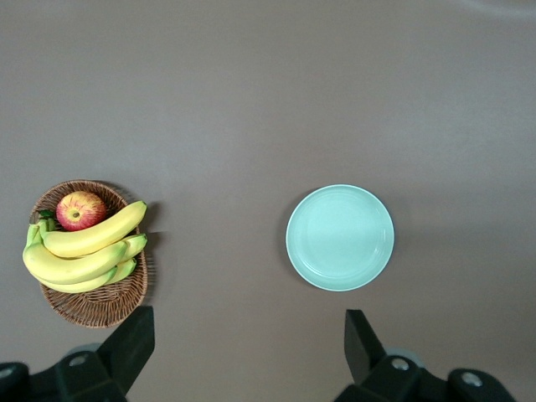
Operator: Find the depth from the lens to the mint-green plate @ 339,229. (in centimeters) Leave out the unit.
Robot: 61.3
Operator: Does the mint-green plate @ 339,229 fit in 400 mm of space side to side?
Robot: Yep
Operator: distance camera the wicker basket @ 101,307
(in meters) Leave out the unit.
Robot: 0.624
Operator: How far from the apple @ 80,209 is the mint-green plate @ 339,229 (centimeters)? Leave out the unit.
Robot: 45.9
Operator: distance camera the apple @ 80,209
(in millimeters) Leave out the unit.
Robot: 547
